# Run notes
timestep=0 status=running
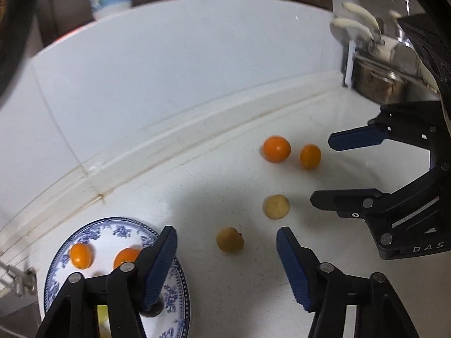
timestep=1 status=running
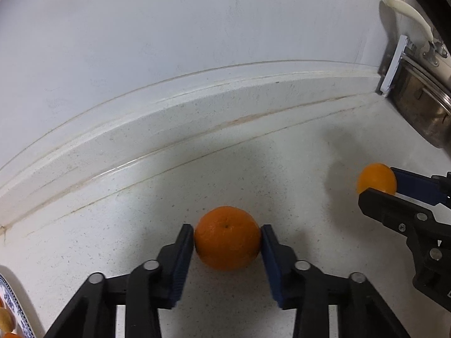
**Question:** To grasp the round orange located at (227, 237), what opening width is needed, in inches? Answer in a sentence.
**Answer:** A grasp on the round orange located at (227, 237) requires a jaw opening of about 1.5in.

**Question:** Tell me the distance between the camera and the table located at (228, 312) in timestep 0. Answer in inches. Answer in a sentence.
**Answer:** Relative to the camera, the table located at (228, 312) in timestep 0 sits at a depth of 5.8in.

